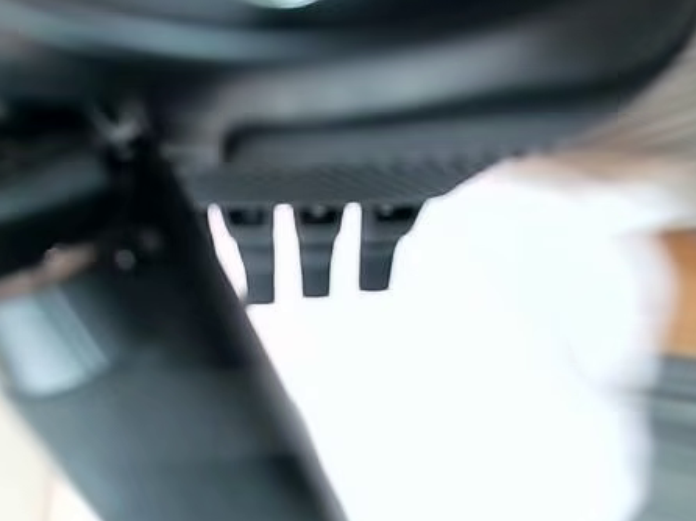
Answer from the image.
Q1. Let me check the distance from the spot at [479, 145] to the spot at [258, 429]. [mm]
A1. 50 millimeters

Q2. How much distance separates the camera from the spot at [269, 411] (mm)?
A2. 69 millimeters

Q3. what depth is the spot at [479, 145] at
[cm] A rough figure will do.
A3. 6 centimeters

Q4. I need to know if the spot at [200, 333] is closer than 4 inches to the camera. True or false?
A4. True

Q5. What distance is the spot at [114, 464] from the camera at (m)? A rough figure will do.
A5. 0.06 meters

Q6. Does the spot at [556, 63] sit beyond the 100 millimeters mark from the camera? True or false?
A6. False

